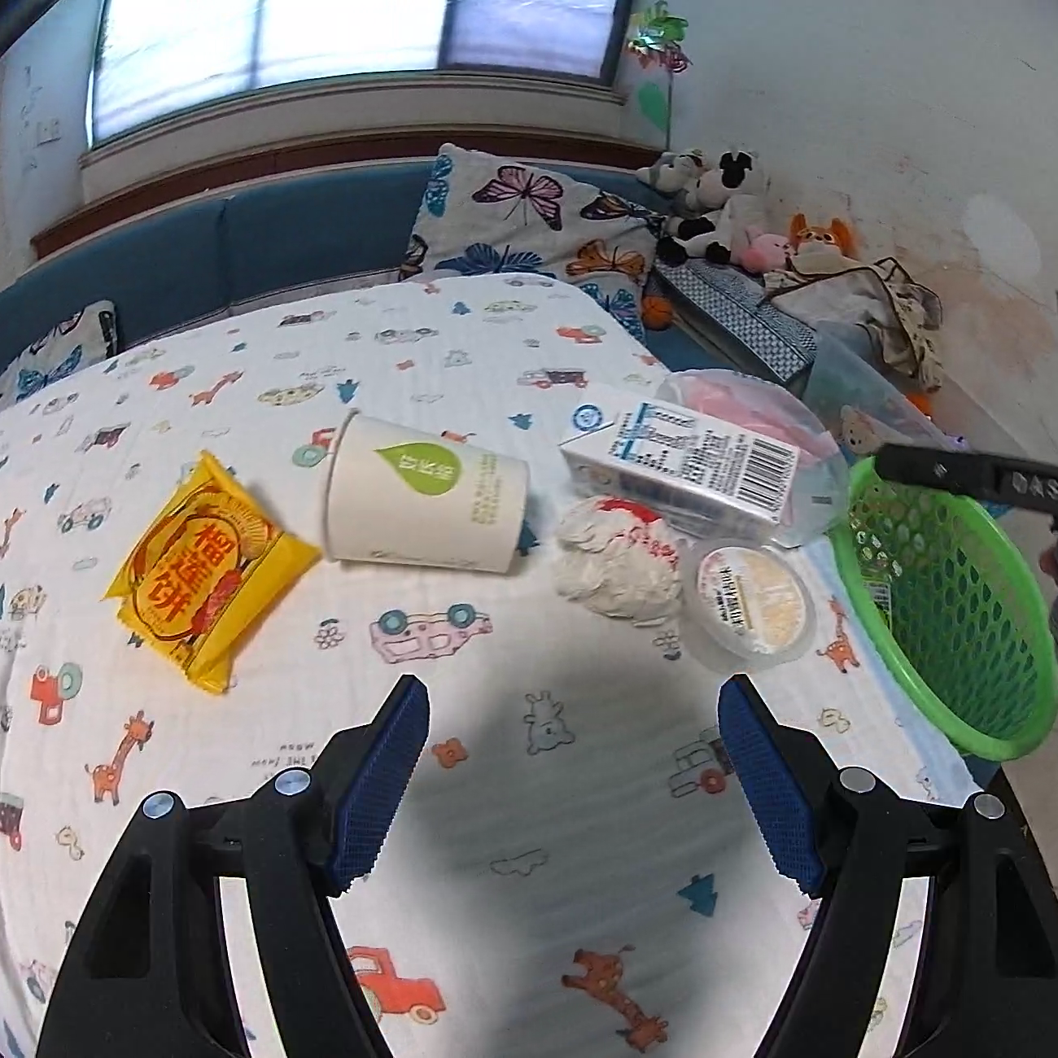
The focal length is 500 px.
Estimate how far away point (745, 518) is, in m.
0.210
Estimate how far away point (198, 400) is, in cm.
29.4
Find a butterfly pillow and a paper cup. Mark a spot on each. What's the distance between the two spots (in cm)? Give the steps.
Butterfly pillow: at (491, 215), depth ~ 90.3 cm
Paper cup: at (410, 497), depth ~ 18.9 cm
Gap in the image plane ~ 72.4 cm
Depth gap = 90.3 - 18.9 = 71.4 cm
Total distance = sqrt(gap in the image plane**2 + depth gap**2) = sqrt(72.4**2 + 71.4**2) = 101.7 cm
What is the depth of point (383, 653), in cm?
20.3
